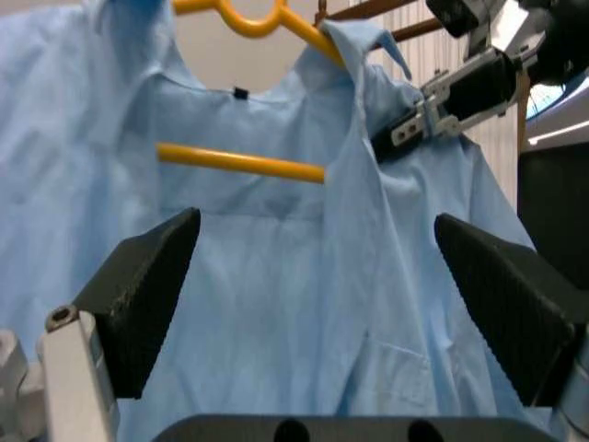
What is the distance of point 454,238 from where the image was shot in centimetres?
11.5

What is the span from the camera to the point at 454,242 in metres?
0.12
